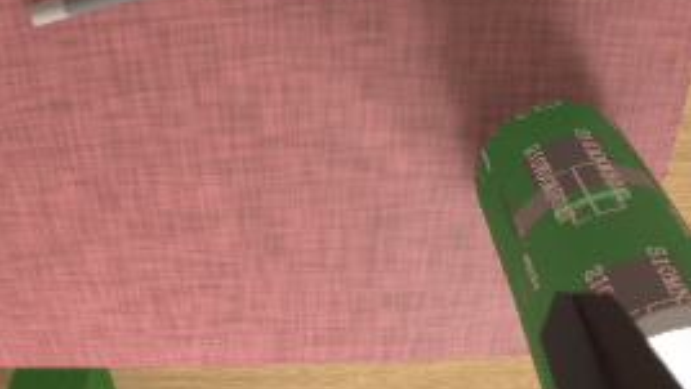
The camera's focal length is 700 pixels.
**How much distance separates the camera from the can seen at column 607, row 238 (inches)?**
7.6 inches

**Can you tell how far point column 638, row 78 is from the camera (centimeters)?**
26.1 centimeters

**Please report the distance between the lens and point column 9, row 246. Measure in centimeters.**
28.8 centimeters

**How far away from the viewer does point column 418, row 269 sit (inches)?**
12.2 inches

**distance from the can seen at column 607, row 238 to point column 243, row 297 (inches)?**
6.9 inches

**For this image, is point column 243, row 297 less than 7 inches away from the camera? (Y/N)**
N

